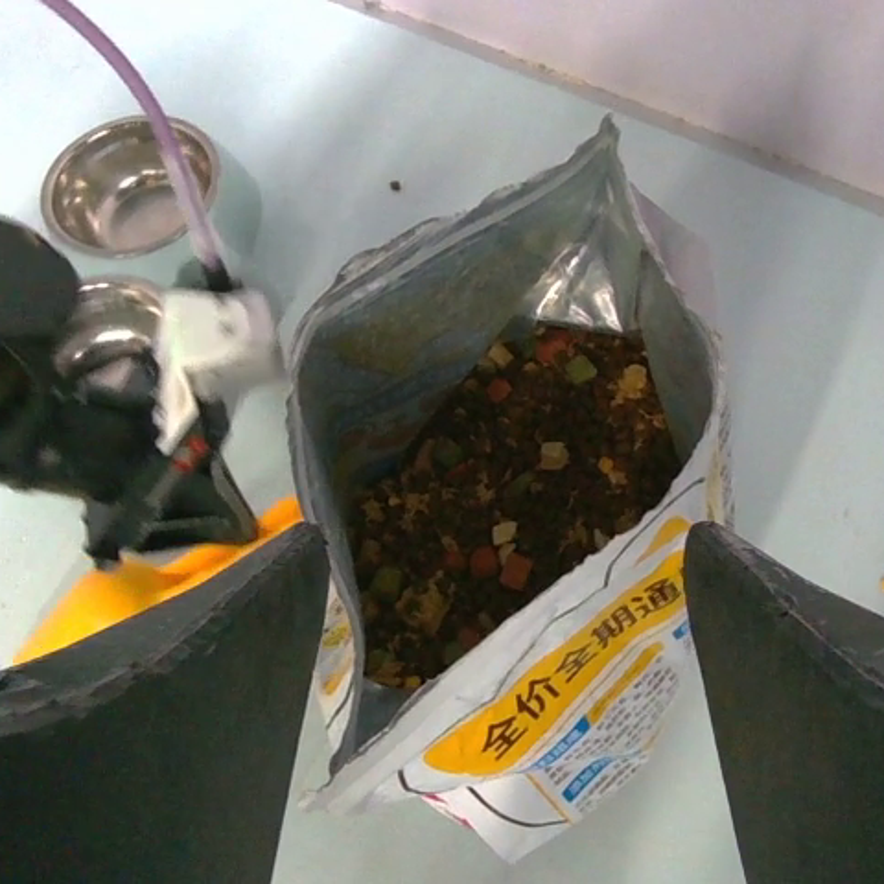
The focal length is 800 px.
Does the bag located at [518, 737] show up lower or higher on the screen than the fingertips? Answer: Lower.
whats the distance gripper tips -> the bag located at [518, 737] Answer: 14.0 centimetres.
